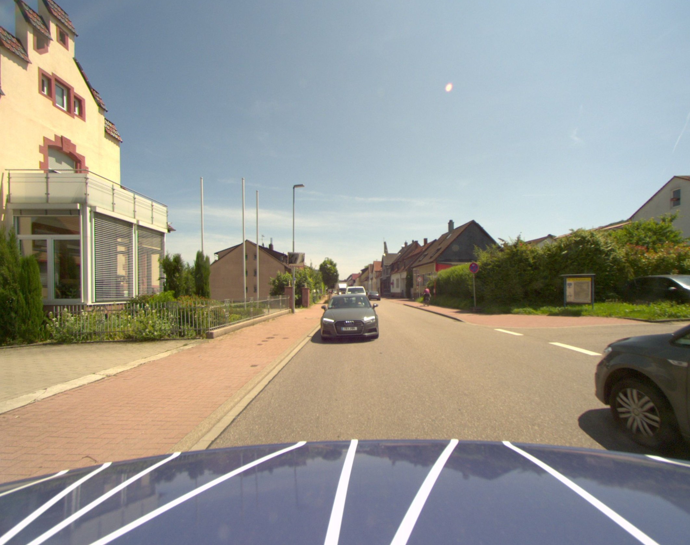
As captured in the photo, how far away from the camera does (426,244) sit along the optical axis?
51.1 m

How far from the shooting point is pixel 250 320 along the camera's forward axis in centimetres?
1379

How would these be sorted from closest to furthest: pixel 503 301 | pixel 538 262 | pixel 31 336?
pixel 31 336 → pixel 538 262 → pixel 503 301

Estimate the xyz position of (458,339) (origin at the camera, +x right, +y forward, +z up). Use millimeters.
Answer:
(3660, 9180, -2142)

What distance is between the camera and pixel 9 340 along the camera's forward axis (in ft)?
30.9

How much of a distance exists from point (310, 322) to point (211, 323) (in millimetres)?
5606

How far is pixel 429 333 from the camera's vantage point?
10.7 meters

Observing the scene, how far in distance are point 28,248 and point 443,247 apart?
34.3 metres

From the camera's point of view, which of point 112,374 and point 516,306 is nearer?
point 112,374

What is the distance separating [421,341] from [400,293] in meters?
42.9

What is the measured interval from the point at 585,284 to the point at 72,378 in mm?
17427

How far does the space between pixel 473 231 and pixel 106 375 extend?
3592cm

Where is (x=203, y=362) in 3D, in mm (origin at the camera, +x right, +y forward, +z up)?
(-3201, 6748, -2078)

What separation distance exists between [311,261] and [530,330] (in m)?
28.8

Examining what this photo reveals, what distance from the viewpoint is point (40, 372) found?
627cm

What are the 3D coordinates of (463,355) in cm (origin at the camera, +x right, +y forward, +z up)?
(287, 689, -201)

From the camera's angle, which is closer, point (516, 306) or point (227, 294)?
point (516, 306)

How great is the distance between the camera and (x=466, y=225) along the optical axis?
3588cm

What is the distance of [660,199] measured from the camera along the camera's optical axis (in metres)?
35.6

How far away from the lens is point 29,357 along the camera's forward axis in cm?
787

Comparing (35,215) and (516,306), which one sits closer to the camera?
(35,215)

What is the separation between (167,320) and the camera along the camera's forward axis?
926cm

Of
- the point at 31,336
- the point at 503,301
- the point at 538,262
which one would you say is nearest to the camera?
the point at 31,336
